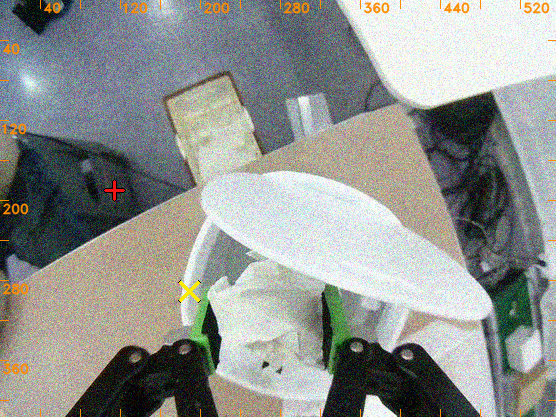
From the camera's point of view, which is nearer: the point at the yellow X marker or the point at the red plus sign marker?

The point at the yellow X marker.

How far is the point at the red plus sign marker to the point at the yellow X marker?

Roughly 93.9 cm.

